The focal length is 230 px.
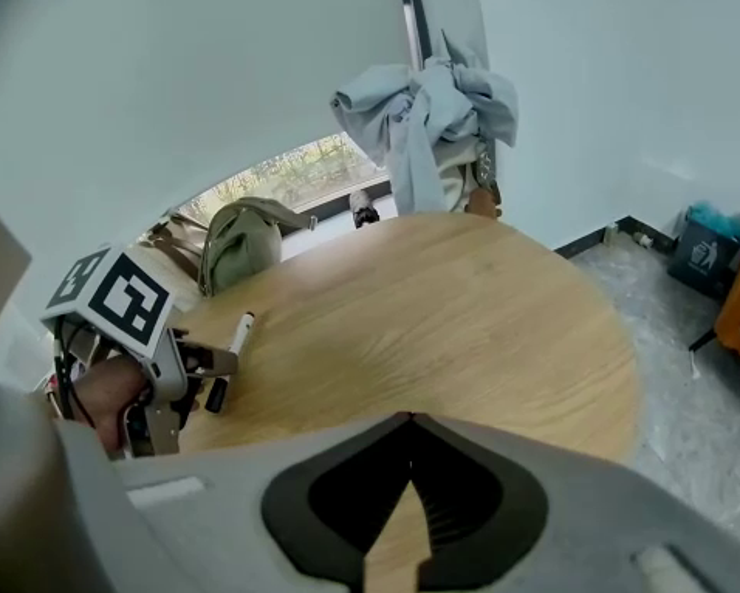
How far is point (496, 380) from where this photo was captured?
17.2 centimetres

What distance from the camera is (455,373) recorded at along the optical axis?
19.0 cm

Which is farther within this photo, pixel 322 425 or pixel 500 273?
pixel 500 273

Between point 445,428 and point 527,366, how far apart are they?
0.444 ft

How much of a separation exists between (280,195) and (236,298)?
52.0 cm

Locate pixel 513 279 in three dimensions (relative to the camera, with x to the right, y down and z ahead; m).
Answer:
(0.167, -0.021, 0.243)

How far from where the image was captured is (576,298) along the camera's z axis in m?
0.192

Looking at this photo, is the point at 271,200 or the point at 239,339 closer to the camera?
the point at 239,339

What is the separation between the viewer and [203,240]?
22.86 inches

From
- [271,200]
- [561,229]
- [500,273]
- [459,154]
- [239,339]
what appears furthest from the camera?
[561,229]

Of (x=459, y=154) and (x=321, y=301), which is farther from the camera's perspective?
(x=459, y=154)

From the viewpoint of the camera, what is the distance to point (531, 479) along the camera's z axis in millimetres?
46

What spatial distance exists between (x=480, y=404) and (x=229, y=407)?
26.6 centimetres

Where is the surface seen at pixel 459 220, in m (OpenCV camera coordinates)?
(0.151, -0.133, 0.375)

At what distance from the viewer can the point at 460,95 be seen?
296 millimetres

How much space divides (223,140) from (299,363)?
63.5cm

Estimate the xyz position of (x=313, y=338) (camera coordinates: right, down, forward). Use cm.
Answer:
(-6.8, 5.0, 28.1)

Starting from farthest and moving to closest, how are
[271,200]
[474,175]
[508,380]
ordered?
[271,200]
[474,175]
[508,380]

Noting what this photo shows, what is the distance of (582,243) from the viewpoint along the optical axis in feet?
2.491

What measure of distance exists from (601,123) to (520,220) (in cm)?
46.8

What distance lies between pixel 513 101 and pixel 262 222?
21.11 inches

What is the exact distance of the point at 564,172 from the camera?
0.530 metres

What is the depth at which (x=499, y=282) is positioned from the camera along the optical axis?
0.811 feet
